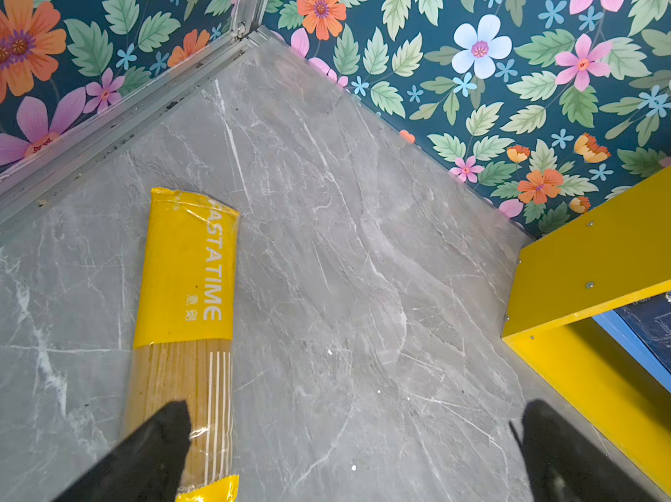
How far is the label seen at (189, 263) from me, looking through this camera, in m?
0.322 metres.
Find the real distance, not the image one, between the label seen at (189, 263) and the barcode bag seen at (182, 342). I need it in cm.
6.8 centimetres.
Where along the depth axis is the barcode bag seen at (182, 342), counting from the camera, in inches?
11.4 inches.
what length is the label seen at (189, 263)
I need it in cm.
14.1 centimetres.
